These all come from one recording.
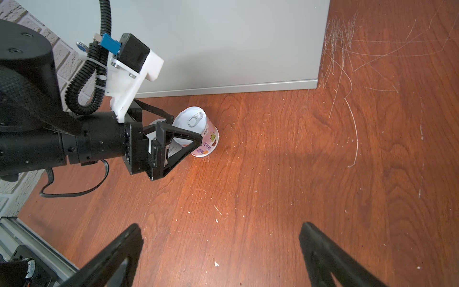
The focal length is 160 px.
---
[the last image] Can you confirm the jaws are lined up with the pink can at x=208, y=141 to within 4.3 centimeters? Nope
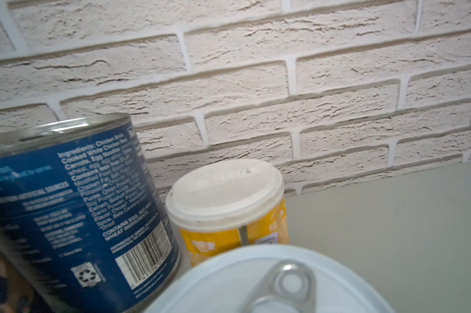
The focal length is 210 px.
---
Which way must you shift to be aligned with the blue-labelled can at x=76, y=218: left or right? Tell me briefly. Easy: left.
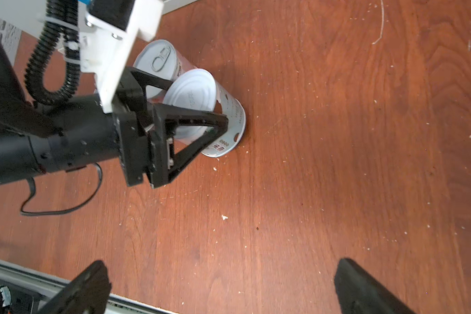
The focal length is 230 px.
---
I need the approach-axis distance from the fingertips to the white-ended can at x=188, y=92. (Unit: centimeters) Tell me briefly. 17.9 centimeters in the pointing direction.
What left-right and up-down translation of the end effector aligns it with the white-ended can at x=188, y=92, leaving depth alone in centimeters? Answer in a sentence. The offset is 3.1 centimeters to the left and 1.9 centimeters up.
